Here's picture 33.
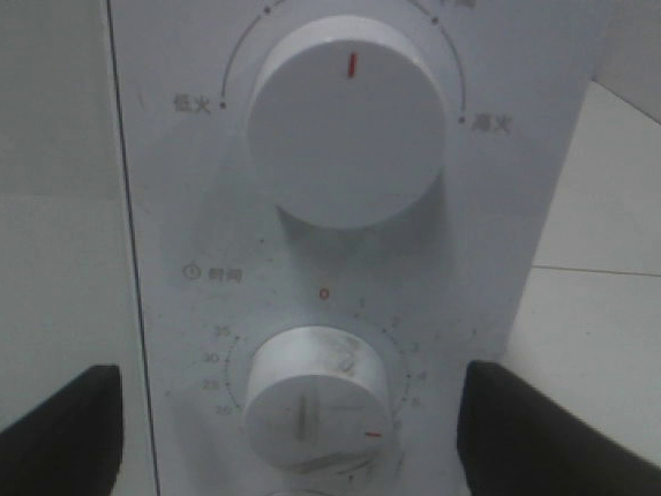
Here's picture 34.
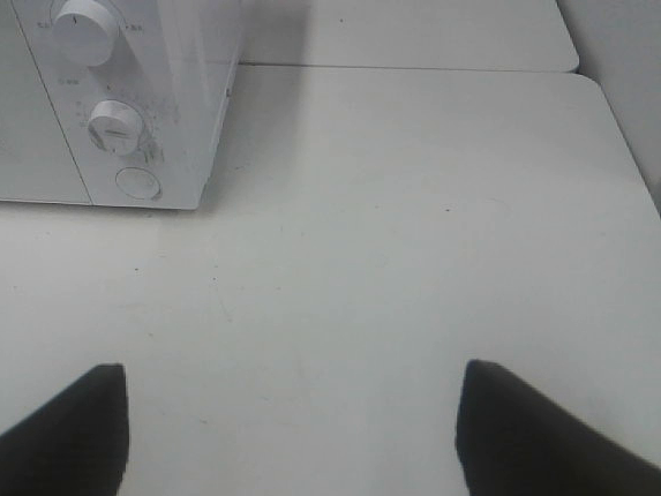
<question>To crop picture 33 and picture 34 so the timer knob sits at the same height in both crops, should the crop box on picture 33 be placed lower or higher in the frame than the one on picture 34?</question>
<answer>Lower.</answer>
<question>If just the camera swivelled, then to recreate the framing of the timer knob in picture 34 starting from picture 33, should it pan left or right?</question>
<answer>Right.</answer>
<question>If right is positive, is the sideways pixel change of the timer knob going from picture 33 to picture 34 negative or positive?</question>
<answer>Negative.</answer>
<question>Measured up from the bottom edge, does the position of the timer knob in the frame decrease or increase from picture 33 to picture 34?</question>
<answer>Increase.</answer>
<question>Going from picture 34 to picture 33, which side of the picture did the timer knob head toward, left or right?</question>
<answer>Right.</answer>
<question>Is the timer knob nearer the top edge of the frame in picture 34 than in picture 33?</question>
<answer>Yes.</answer>
